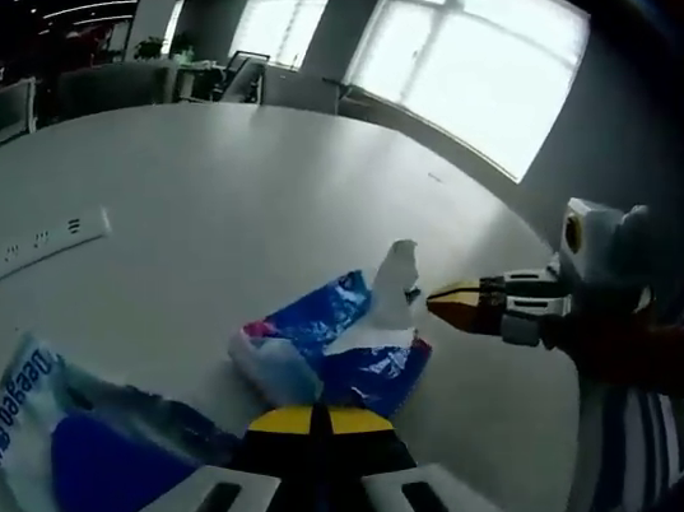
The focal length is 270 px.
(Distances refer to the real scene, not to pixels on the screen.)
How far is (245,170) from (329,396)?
36.3cm

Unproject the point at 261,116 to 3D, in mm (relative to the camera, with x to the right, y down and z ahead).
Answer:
(-222, -398, 669)

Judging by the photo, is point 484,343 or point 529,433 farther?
point 484,343

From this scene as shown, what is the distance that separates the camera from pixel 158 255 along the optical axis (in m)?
0.21

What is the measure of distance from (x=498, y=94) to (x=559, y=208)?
2.869ft

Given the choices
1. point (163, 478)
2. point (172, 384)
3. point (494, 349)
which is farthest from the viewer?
point (494, 349)

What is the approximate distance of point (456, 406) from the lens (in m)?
0.20

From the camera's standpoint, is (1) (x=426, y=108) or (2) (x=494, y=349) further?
(1) (x=426, y=108)

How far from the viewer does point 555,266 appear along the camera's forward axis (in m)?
0.18

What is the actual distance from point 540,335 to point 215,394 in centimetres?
23.1

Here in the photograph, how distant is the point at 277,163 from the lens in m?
0.43

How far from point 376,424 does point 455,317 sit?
0.13 m

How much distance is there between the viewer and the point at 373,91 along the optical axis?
214.6cm

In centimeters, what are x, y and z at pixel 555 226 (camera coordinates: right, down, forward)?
(136.9, -22.1, 132.3)

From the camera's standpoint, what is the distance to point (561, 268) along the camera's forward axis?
17.6 cm

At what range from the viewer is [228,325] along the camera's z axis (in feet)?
0.61

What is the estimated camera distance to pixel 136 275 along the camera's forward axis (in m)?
0.18

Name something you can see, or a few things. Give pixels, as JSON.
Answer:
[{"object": "white power strip", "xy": [14, 252]}, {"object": "blue tissue pack", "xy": [333, 340]}]
